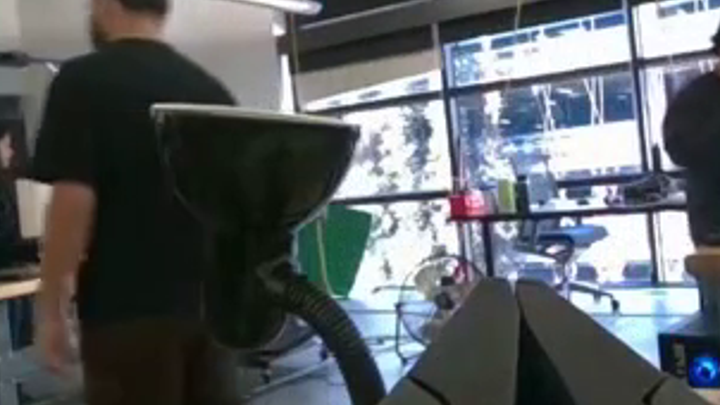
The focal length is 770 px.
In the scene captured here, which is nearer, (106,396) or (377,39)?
(106,396)

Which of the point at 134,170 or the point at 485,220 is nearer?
the point at 134,170

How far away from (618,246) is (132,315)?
3388 mm

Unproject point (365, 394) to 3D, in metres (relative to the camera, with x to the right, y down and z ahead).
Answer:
(0.005, 0.109, 0.445)

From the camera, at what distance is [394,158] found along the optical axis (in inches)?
203.96

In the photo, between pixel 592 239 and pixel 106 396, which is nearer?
pixel 106 396

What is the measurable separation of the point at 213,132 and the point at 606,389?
1.320ft

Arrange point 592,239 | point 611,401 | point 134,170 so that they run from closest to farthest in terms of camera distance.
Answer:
point 611,401, point 134,170, point 592,239

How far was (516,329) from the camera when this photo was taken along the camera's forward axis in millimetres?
87

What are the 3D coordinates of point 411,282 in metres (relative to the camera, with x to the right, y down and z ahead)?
(0.353, 0.526, 5.118)

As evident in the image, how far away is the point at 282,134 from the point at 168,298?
1183mm

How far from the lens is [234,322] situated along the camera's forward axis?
1.599ft

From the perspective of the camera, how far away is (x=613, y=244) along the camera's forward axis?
4.353m

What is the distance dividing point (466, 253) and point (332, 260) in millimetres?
847

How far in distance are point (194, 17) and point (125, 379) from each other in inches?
156.16

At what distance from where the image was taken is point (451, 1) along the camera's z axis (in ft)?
16.323

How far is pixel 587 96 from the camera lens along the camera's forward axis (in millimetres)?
4493

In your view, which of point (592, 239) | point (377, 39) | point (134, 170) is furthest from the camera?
point (377, 39)

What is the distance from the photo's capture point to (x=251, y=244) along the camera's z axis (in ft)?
1.596

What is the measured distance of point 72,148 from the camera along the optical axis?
1.526 m

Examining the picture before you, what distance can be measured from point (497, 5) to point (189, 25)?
78.66 inches

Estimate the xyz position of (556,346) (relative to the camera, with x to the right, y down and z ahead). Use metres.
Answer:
(0.021, 0.016, 0.082)

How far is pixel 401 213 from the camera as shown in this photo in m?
5.141
